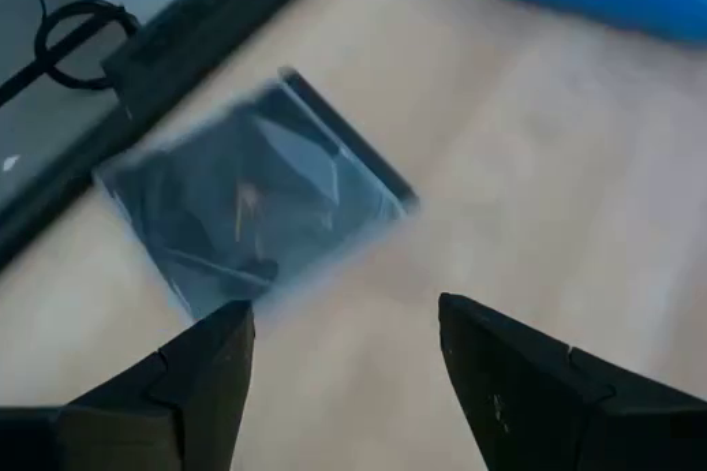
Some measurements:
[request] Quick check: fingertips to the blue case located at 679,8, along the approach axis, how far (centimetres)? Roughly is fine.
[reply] Something like 24 cm.
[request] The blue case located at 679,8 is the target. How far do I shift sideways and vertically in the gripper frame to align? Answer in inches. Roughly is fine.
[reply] Move the gripper 10 in to the right and 4 in up.
